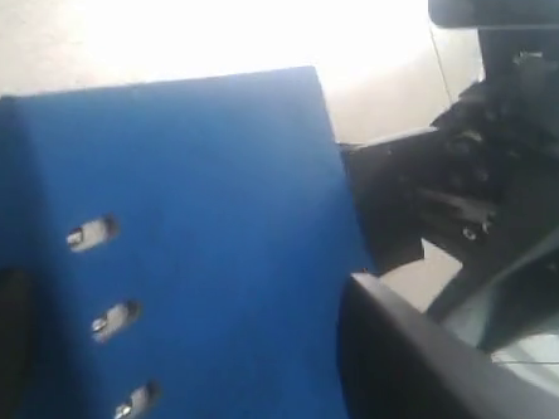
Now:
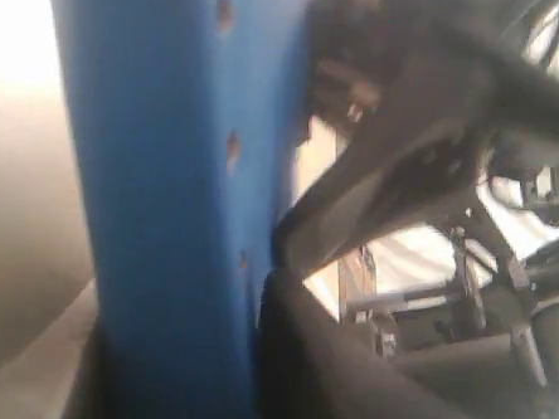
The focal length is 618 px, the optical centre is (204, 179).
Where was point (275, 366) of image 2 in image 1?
on the gripper
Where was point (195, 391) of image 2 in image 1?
moved
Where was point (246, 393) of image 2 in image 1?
on the gripper
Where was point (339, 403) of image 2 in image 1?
on the gripper
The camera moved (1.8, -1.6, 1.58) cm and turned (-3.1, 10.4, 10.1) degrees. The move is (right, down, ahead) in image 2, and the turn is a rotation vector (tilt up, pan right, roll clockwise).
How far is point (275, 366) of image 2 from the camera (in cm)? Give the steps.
Match in image 1: it moves with the camera, so can't triangulate
Depth ≈ 8.3 cm
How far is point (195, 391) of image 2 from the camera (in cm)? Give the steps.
Match in image 1: it moved, so can't triangulate
Depth ≈ 8.6 cm
